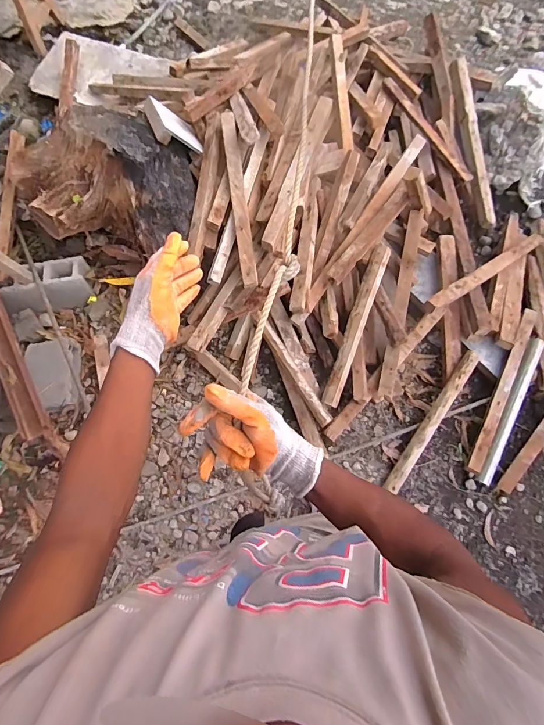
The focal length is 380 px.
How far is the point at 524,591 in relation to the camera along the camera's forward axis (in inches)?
48.08

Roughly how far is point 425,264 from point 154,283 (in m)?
1.366

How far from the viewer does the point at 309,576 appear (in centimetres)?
29.4

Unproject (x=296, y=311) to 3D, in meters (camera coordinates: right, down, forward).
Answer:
(0.086, -0.185, 1.339)

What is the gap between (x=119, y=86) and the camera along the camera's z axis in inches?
73.07

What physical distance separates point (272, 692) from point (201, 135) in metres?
1.761

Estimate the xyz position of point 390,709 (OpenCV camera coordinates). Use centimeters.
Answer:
(5.6, 16.3, 18.4)

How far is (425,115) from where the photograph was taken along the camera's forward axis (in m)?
1.762

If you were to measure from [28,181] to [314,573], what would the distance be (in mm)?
1662

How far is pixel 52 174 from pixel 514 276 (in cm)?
179.6

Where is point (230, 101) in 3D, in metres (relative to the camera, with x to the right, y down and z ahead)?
(-0.176, -1.098, 1.538)

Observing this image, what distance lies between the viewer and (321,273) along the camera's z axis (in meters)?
1.404

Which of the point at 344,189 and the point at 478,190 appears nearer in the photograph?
the point at 344,189

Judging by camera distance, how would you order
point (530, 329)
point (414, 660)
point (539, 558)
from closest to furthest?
point (414, 660) → point (539, 558) → point (530, 329)

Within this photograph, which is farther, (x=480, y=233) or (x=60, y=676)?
(x=480, y=233)

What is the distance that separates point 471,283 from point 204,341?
98.1cm

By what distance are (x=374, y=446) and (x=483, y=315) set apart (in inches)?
24.10

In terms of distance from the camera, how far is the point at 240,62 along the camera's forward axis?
1804 mm

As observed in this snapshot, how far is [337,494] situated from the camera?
44.4cm

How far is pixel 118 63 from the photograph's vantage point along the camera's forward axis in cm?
200.3

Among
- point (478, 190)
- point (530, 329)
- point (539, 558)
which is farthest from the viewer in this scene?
point (478, 190)

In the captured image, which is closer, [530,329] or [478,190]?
[530,329]

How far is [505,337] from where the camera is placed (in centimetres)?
137.1
